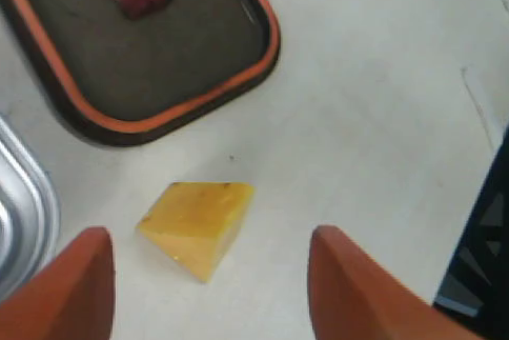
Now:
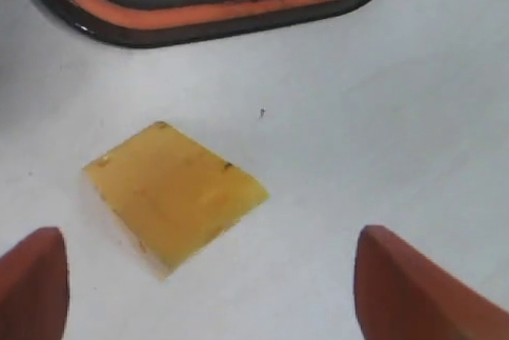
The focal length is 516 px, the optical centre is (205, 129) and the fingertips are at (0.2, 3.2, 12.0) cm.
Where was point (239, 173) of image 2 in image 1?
[235, 184]
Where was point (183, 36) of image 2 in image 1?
[169, 127]
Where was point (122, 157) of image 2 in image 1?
[158, 209]
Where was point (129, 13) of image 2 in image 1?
[137, 123]
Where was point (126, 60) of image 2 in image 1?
[141, 152]
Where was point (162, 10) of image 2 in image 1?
[154, 115]
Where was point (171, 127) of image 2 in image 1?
[182, 182]
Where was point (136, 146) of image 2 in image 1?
[165, 200]
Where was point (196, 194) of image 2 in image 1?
[213, 204]
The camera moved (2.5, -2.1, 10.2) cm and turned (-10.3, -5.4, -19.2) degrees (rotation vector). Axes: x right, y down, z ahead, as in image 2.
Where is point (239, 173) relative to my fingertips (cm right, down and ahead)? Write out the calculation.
Match in image 1: (235, 184)
Lens distortion: small
Corrected for the turn = (235, 184) rotated by (10.3, 5.4, 19.2) degrees = (279, 108)
Shift in y = 108 − 173 = -65 px
Pixels from centre = 108 − 129 = -21 px
Depth = (focal length × move down − pixels from centre × move ahead) / shift = (516 × (-2.1) − (-21) × 10.2) / (-65) = (-1083.6 − (-214.2)) / (-65) = -869.4 / (-65) = 13.4 cm
Right of the camera = (x − centre x) × depth / focal length = (239 − 205) × 13.4 / 516 = 0.9 cm
Down from the camera = (y − centre y) × depth / focal length = (173 − 129) × 13.4 / 516 = 1.1 cm
Offset = (right, down, depth) − fingertips = (0.9, 1.1, 13.4) − (0.2, 3.2, 12.0) = (0.7, -2.1, 1.4) cm
Between the fingers? no
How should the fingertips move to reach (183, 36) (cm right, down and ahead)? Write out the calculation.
Match in image 1: (169, 127)
Lens distortion: small
Corrected for the turn = (169, 127) rotated by (10.3, 5.4, 19.2) degrees = (235, 31)
Shift in x = 235 − 183 = 52 px
Pixels from centre = 235 − 205 = 30 px
Depth = (focal length × move right − pixels from centre × move ahead) / shift = (516 × 2.5 − 30 × 10.2) / 52 = (1290 − 306) / 52 = 984 / 52 = 18.9 cm
Right of the camera = (x − centre x) × depth / focal length = (183 − 205) × 18.9 / 516 = -0.8 cm
Down from the camera = (y − centre y) × depth / focal length = (36 − 129) × 18.9 / 516 = -3.4 cm
Offset = (right, down, depth) − fingertips = (-0.8, -3.4, 18.9) − (0.2, 3.2, 12.0) = (-1.0, -6.6, 6.9) cm
Between the fingers? no
